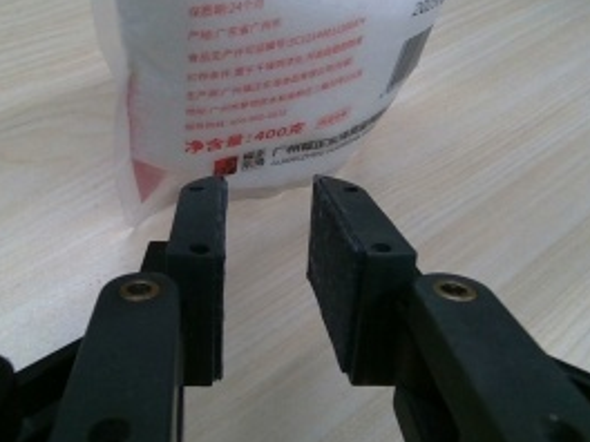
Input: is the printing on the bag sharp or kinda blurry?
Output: It's a bit blurry, with the smaller lines hard to read.
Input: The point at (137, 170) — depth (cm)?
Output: 14.4
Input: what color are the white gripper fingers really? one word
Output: Black
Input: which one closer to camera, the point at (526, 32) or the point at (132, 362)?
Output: point at (132, 362)
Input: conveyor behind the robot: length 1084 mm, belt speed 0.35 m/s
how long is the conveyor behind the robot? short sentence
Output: The conveyor is 1084 mm long.
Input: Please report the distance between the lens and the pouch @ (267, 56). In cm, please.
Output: 12.1
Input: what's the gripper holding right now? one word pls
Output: Nothing
